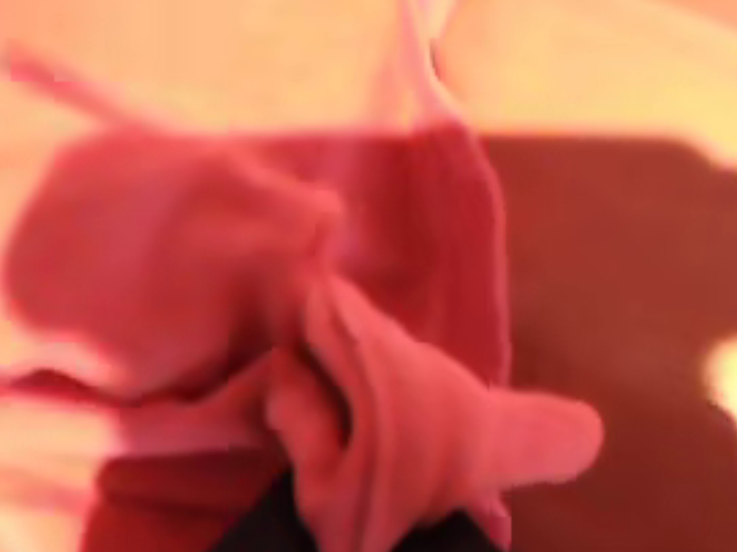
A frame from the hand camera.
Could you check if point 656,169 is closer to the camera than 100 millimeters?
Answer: Nope.
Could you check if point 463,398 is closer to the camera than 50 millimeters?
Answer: Nope.
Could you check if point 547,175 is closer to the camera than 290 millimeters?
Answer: Yep.
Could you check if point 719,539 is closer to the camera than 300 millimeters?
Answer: Yep.
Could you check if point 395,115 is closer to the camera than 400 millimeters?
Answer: Yep.
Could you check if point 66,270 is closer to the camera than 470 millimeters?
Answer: Yep.
